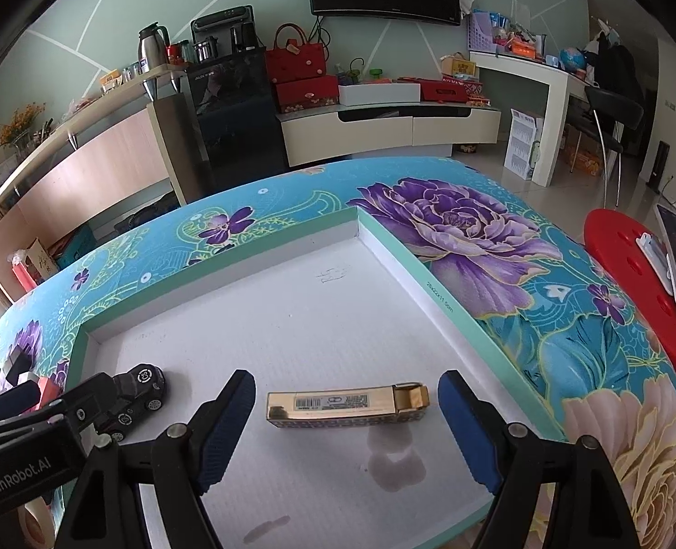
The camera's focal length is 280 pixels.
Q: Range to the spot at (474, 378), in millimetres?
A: roughly 142 mm
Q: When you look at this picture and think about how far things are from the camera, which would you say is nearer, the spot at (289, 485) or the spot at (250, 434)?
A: the spot at (289, 485)
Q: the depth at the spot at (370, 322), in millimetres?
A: roughly 182 mm
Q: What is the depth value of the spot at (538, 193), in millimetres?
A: roughly 1187 mm
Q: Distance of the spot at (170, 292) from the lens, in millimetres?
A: roughly 207 mm
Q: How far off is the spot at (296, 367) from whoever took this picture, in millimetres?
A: roughly 163 mm
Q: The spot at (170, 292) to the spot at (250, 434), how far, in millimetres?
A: roughly 141 mm
